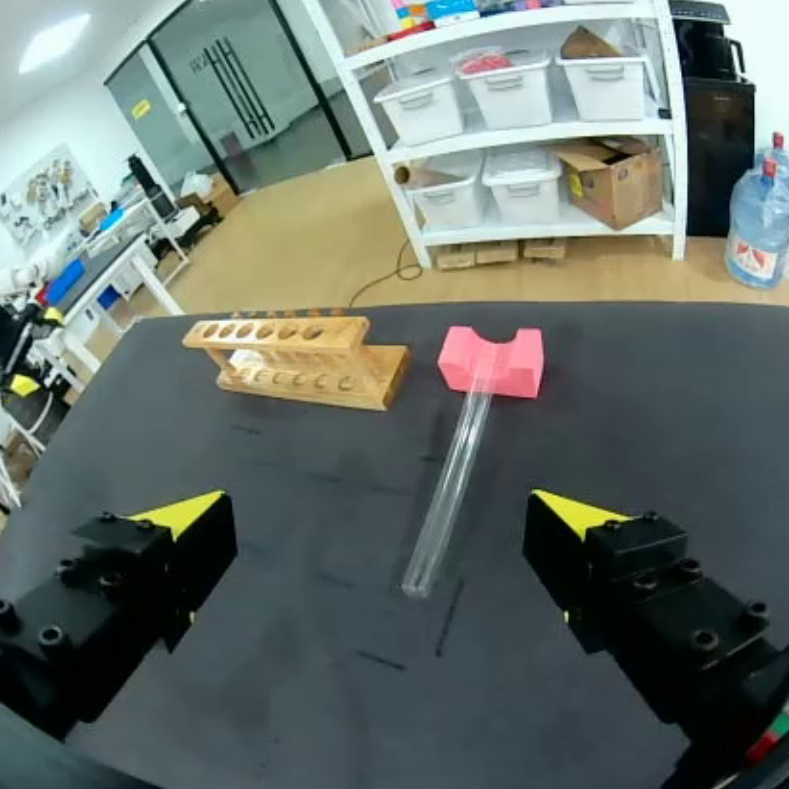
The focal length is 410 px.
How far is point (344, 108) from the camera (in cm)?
309.2
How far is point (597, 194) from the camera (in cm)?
128.4
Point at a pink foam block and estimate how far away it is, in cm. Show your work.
Location: (515, 377)
Endpoints: (438, 360), (542, 363)
Size in the image = √((542 - 438)² + (363 - 360)²) = 104 px
Physical size ≈ 8.4 cm
Distance from the camera = focal length · physical size / size in the image = 410 · 8.4 / 104 = 33.1 cm
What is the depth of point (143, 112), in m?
3.485
